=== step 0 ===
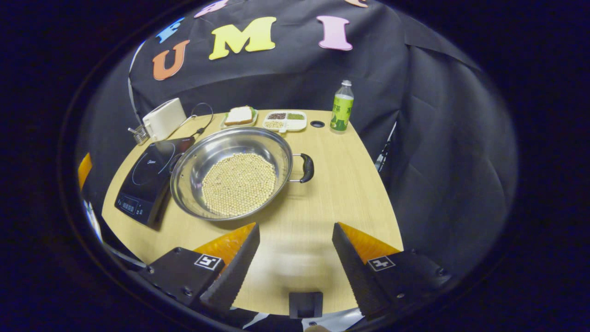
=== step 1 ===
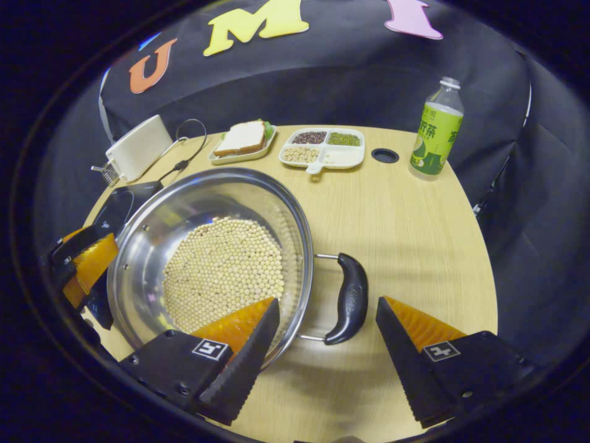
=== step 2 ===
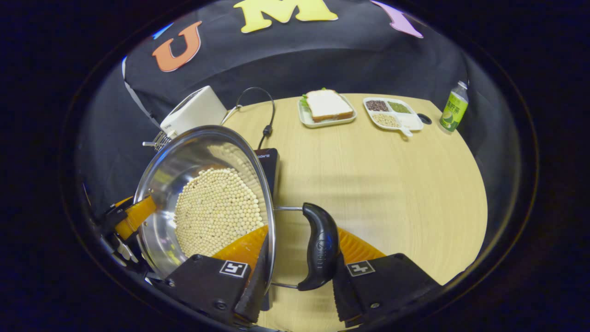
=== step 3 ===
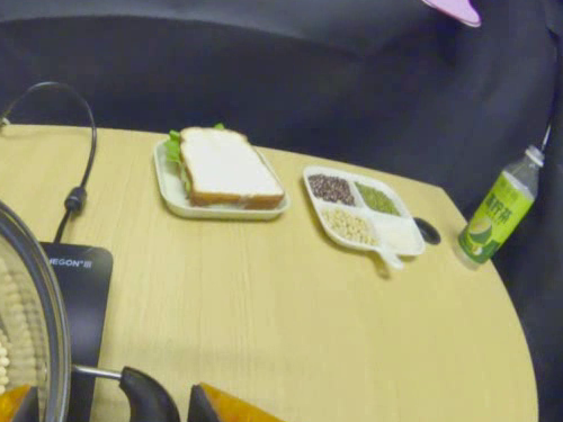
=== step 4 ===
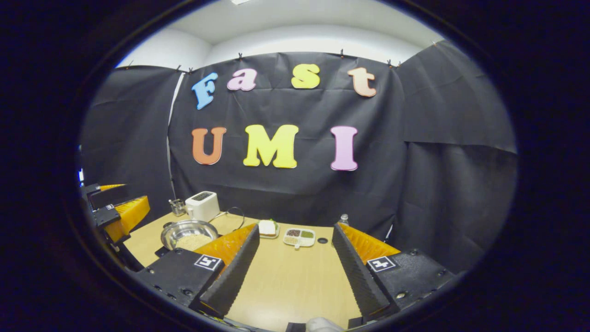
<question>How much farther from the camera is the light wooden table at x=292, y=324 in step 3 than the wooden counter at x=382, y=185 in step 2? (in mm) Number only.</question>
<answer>70</answer>
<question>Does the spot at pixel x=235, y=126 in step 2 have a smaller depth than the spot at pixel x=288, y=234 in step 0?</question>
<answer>No</answer>
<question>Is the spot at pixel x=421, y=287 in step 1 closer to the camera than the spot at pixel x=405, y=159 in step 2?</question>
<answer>Yes</answer>
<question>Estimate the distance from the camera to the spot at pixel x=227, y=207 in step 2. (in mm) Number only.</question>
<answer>186</answer>
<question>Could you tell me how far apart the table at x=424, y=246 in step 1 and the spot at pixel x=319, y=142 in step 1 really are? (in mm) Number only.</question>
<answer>308</answer>
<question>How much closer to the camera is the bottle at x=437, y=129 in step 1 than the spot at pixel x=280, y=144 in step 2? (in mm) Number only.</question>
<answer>163</answer>
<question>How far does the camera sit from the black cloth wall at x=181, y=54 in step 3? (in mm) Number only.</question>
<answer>546</answer>
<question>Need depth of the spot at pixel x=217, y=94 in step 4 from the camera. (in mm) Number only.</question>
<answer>915</answer>
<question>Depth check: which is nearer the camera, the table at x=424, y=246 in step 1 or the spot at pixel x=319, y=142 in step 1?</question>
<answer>table at x=424, y=246 in step 1</answer>
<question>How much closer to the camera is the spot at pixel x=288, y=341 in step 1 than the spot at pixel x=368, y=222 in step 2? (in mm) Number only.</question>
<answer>105</answer>
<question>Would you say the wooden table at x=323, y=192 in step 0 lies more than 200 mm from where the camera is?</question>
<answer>Yes</answer>
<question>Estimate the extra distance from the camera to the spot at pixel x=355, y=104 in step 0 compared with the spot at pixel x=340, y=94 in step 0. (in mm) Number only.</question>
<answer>319</answer>
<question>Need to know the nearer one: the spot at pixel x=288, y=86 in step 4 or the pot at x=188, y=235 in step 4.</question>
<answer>pot at x=188, y=235 in step 4</answer>
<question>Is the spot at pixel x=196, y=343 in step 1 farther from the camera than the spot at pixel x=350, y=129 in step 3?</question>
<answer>No</answer>
